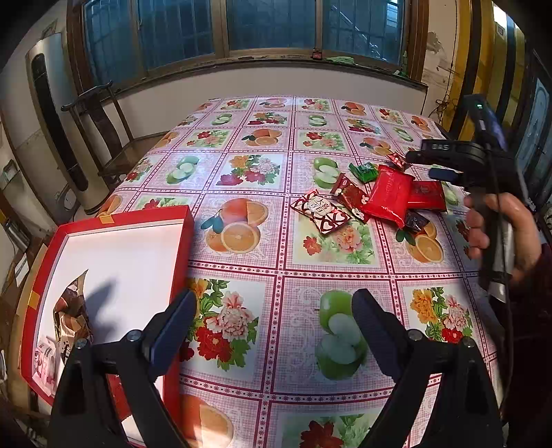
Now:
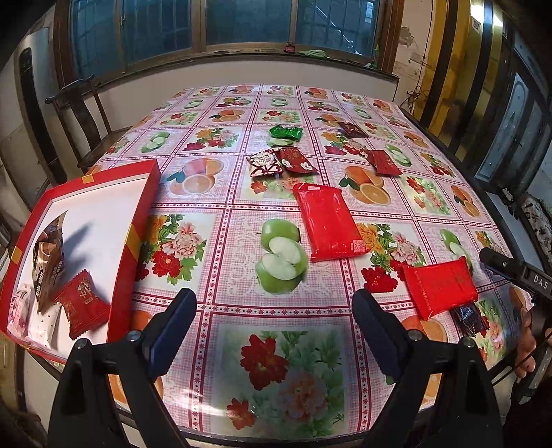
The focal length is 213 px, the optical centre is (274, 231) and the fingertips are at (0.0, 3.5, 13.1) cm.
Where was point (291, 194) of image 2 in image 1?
[349, 256]
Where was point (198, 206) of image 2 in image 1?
[244, 270]
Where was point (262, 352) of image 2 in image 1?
[321, 435]
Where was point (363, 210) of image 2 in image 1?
[420, 272]
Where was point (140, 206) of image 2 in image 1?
[177, 268]
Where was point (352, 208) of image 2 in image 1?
[409, 271]
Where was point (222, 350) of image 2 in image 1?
[282, 436]
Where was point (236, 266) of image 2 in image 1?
[295, 350]
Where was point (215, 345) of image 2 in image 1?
[275, 432]
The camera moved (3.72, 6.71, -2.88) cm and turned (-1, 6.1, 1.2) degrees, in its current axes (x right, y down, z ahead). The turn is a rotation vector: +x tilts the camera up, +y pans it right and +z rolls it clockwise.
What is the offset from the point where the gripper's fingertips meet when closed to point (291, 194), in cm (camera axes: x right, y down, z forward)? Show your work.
In image 1: (349, 256)
Lens distortion: small
With the camera's turn undone = (349, 256) rotated by (1, -6.1, -1.2) degrees = (325, 250)
Disparity in y = 250 − 194 = 56 px
Pixels from centre = 250 − 231 = 19 px
Depth = (focal length × move down − pixels from centre × move ahead) ÷ disparity = (213 × 6.71 − 19 × (-2.88)) ÷ 56 = (1429.23 − (-54.72)) ÷ 56 = 1483.95 ÷ 56 = 26.5 cm
Right of the camera = (x − centre x) × depth ÷ focal length = (291 − 274) × 26.5 ÷ 213 = 2.1 cm
Down from the camera = (y − centre y) × depth ÷ focal length = (194 − 231) × 26.5 ÷ 213 = -4.6 cm
From the fingertips = (right, down, depth) − fingertips = (2.1, -4.6, 26.5) − (0.0, 3.5, 13.1) = (2.1, -8.1, 13.4) cm
Between the fingers? no
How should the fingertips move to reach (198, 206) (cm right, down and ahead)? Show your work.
In image 1: (244, 270)
Lens distortion: small
With the camera's turn undone = (244, 270) rotated by (1, -6.1, -1.2) degrees = (221, 268)
Disparity in y = 268 − 206 = 62 px
Pixels from centre = 268 − 231 = 37 px
Depth = (focal length × move down − pixels from centre × move ahead) ÷ disparity = (213 × 6.71 − 37 × (-2.88)) ÷ 62 = (1429.23 − (-106.56)) ÷ 62 = 1535.79 ÷ 62 = 24.8 cm
Right of the camera ≈ -9.3 cm
Down from the camera ≈ -3.1 cm
From the fingertips = (right, down, depth) − fingertips = (-9.3, -3.1, 24.8) − (0.0, 3.5, 13.1) = (-9.3, -6.6, 11.7) cm
Between the fingers? no
